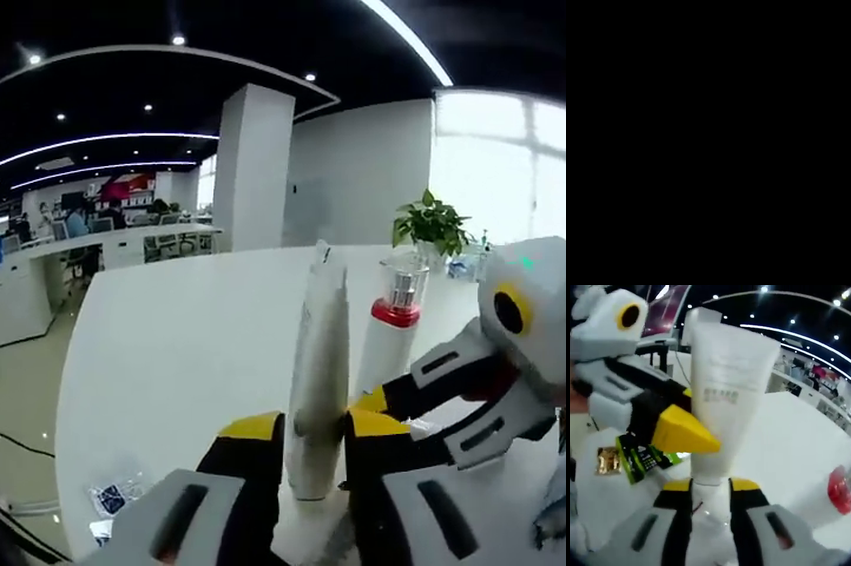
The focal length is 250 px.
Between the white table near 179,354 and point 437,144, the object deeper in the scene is point 437,144.
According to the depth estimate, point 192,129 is 3.76 m from the camera.
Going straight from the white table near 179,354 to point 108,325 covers 0.19 m.
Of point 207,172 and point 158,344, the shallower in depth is point 158,344.
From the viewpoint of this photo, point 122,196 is 3.88 m away.
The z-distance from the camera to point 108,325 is 0.39 m.
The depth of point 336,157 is 3.04 m.
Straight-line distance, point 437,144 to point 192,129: 3.97 m.
